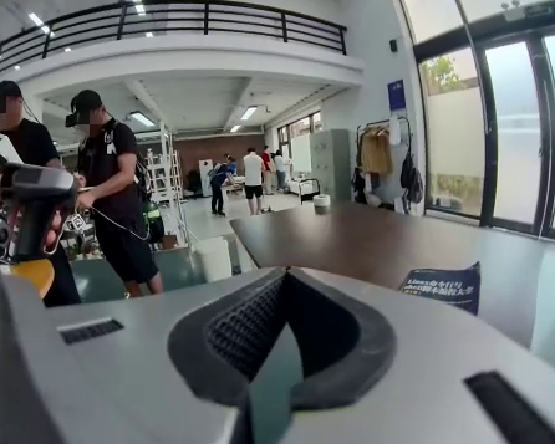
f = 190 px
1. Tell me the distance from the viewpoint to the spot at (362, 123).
2.96 metres
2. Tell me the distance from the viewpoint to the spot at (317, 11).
2.11 metres
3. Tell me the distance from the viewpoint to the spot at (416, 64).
1.77 metres
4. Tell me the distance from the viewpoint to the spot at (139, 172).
1.09 metres
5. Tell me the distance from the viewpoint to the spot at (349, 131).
3.34 metres
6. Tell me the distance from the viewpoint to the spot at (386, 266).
0.53 metres
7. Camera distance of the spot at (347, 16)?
2.15 metres
